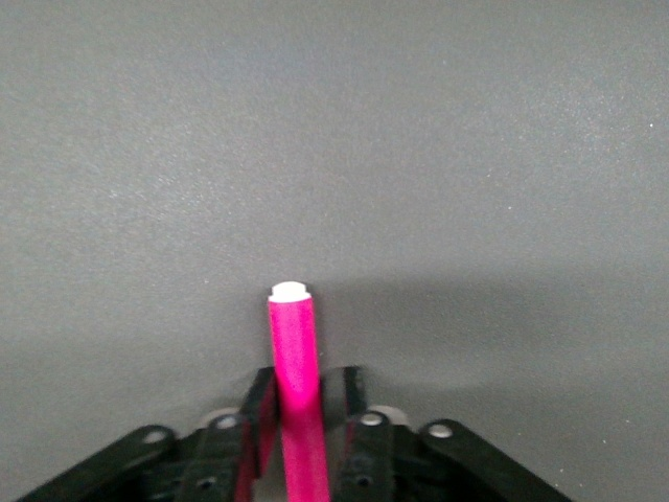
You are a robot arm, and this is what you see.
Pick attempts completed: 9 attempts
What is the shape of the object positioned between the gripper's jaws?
A long, slender cylinder
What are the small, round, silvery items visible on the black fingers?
Screws or similar fasteners
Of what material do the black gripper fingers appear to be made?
Apparently plastic
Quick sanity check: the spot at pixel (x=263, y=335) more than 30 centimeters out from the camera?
no
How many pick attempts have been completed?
9 attempts
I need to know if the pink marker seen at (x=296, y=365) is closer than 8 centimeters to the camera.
no
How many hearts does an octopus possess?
An octopus possesses three hearts.
